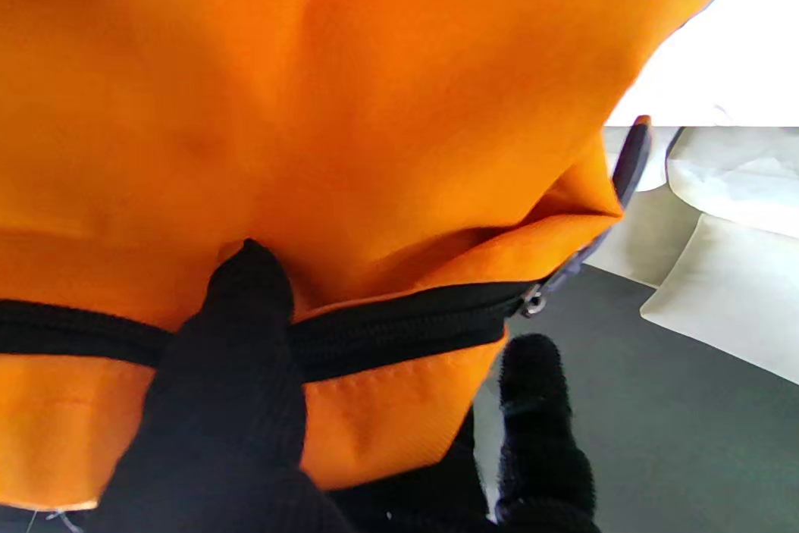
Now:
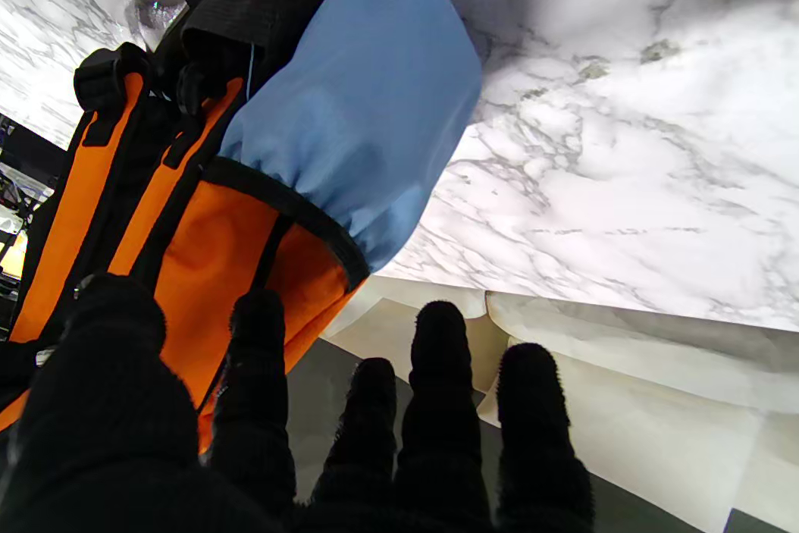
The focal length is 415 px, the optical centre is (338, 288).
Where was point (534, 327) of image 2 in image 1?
[747, 199]
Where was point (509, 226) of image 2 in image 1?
out of view
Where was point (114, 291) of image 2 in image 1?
on the gripper
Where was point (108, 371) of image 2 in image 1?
on the gripper
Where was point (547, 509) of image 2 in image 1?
on the gripper
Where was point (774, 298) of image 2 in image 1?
out of view
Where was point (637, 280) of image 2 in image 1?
out of view
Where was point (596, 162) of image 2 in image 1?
out of view
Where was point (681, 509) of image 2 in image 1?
out of view
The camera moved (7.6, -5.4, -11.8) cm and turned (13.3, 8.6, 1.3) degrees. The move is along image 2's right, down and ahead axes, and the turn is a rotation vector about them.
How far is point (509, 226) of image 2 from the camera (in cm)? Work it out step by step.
Same point in image 1: out of view, so can't triangulate
Depth ≈ 34.4 cm
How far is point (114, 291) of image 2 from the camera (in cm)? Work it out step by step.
Same point in image 1: it moves with the camera, so can't triangulate
Depth ≈ 8.1 cm
